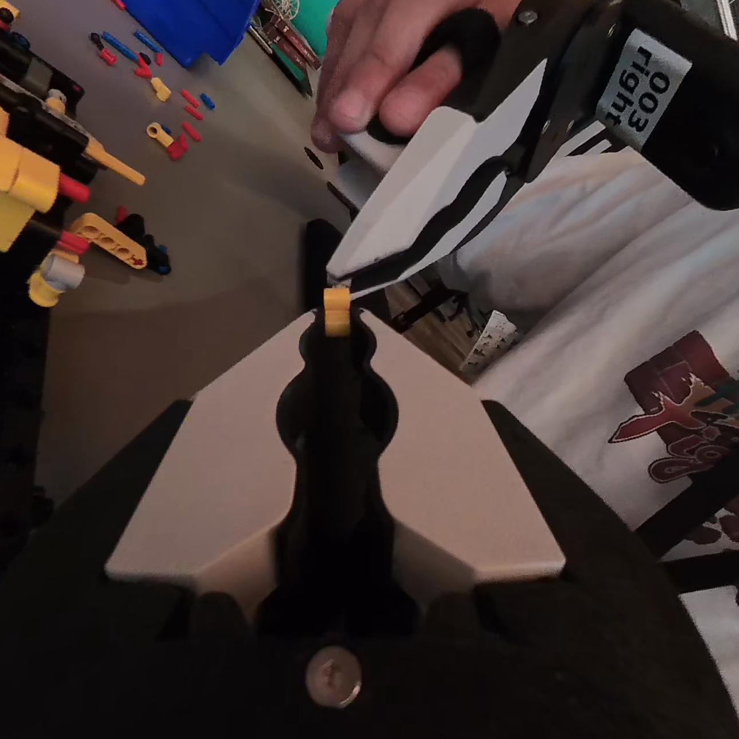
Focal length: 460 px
**Question:** Please tell me the depth of the table @ (221, 222) as seen from the camera. Tell me briefly.
**Answer:** It's roughly 301 mm from the lens.

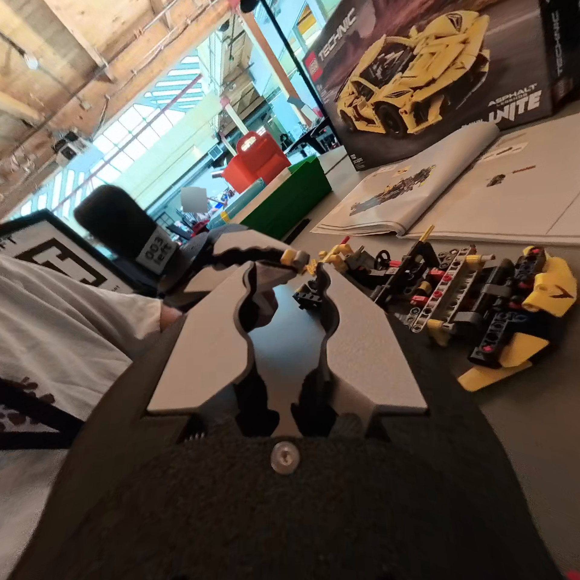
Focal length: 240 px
**Question:** Please tell me the depth of pixel (378, 196) as seen from the camera. Tell me briefly.
**Answer:** It's roughly 427 mm from the lens.

